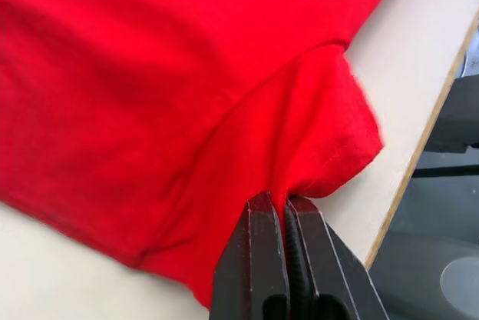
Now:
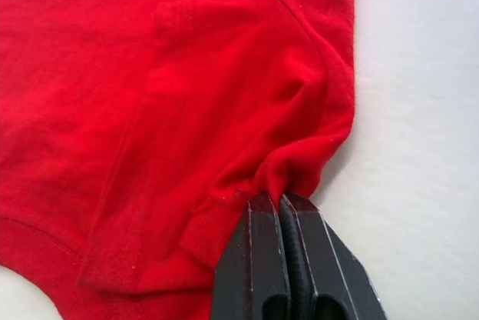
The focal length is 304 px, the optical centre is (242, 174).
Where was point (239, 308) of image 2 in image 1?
on the gripper
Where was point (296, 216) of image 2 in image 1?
on the gripper
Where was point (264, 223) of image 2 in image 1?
on the gripper
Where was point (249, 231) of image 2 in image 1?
on the gripper
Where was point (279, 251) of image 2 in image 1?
on the gripper
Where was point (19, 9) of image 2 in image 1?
out of view
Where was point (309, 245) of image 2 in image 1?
on the gripper
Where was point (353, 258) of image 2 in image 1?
on the gripper
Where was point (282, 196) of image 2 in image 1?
on the gripper
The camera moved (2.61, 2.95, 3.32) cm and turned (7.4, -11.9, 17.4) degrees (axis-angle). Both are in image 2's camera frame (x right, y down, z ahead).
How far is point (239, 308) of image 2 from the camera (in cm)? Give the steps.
Match in image 1: it moves with the camera, so can't triangulate
Depth by eye ≈ 5.6 cm
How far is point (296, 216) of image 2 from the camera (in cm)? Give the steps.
Match in image 1: it moves with the camera, so can't triangulate
Depth by eye ≈ 7.5 cm
